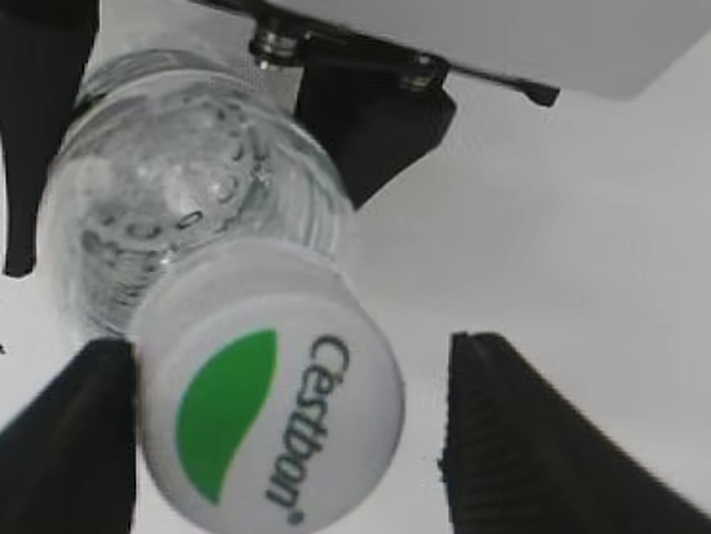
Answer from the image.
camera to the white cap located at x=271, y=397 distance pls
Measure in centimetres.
10.2 centimetres

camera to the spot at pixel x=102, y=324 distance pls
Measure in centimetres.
15.5 centimetres

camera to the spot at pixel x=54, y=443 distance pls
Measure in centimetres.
9.0 centimetres

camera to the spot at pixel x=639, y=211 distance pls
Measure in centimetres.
29.6 centimetres

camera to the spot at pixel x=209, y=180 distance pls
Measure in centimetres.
15.2 centimetres

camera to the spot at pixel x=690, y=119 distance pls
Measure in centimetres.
29.2 centimetres

